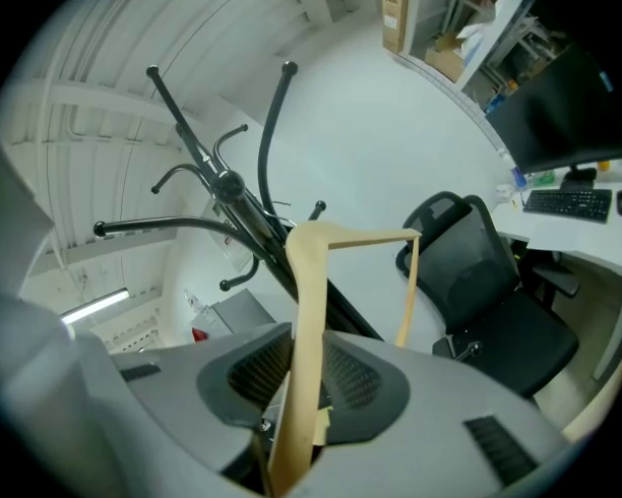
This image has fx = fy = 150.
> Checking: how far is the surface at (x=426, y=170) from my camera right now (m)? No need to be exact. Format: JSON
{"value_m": 0.71}
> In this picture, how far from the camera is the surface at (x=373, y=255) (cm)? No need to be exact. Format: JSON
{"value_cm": 77}
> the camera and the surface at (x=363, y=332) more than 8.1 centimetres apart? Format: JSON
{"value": true}
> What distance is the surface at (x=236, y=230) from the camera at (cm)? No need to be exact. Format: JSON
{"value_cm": 19}
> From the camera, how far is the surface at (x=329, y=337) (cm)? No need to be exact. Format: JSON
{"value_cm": 10}
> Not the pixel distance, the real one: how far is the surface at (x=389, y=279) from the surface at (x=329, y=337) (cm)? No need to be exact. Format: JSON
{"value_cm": 79}
